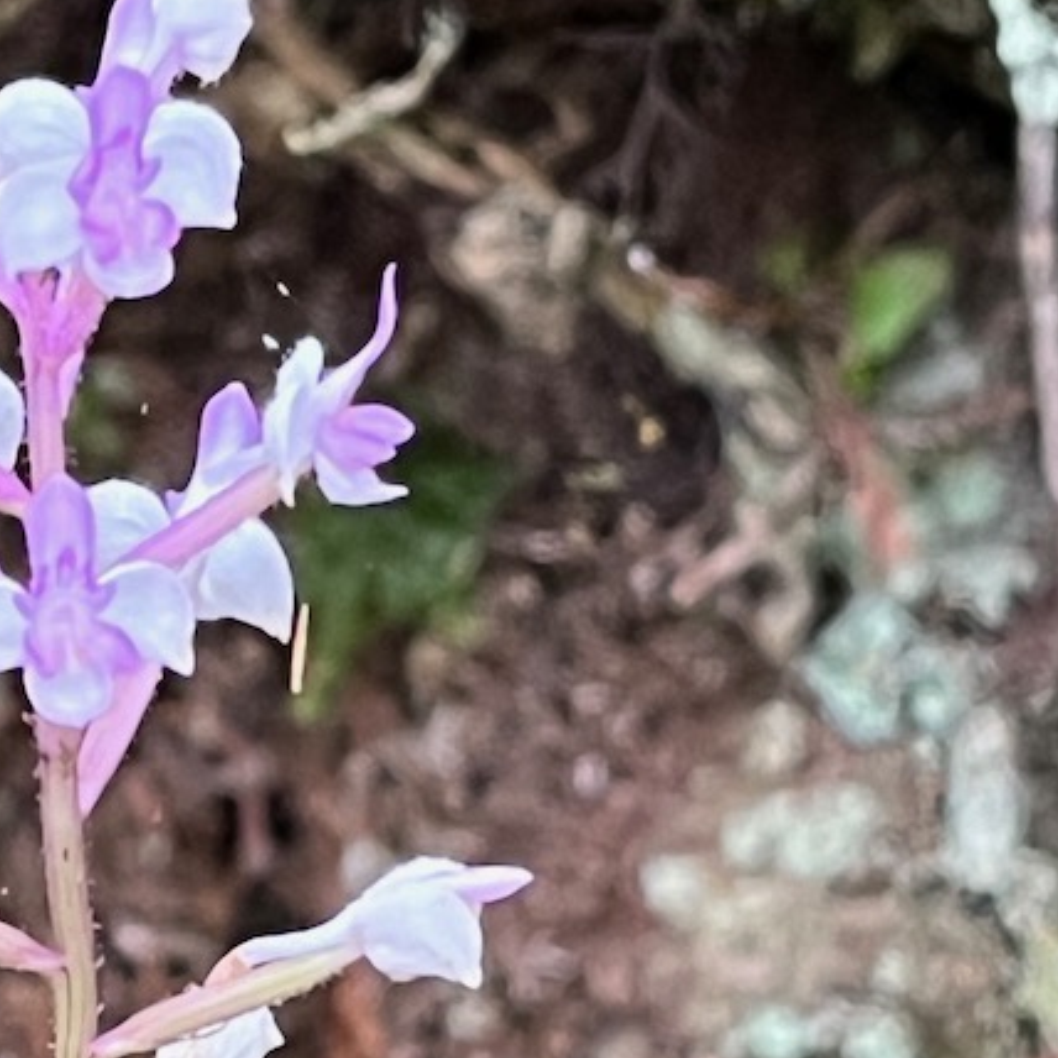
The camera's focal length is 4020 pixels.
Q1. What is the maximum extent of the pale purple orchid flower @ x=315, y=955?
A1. 20mm

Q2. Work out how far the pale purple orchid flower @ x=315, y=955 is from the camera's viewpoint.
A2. 176mm

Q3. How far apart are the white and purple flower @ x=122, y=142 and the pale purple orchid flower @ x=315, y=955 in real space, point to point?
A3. 36mm

